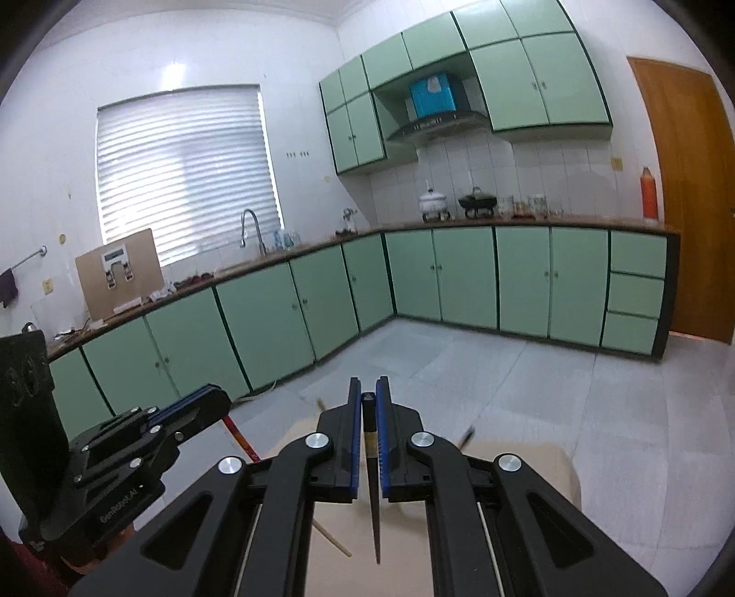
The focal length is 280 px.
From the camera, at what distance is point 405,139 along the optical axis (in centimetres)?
195.4

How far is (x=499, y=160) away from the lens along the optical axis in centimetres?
181.1

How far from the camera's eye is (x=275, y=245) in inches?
85.70

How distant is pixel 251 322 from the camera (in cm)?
157.0

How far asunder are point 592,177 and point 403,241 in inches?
62.05

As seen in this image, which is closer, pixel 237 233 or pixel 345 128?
pixel 237 233

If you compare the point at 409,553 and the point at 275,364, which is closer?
the point at 409,553

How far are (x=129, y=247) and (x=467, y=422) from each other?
2.036 meters

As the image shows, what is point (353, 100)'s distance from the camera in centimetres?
198.3

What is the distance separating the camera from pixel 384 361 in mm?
1838

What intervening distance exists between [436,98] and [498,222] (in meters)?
1.117

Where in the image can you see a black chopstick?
(373, 482)

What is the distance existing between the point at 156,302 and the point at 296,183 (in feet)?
5.167

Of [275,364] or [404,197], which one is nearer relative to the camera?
[275,364]

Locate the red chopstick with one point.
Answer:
[239, 439]

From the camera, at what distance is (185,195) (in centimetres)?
161.4

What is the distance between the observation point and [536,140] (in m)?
1.492

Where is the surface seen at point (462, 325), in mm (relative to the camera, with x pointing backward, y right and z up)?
(-2115, 735, -103)

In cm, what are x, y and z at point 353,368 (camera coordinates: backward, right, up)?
(-183.9, -9.5, -36.6)
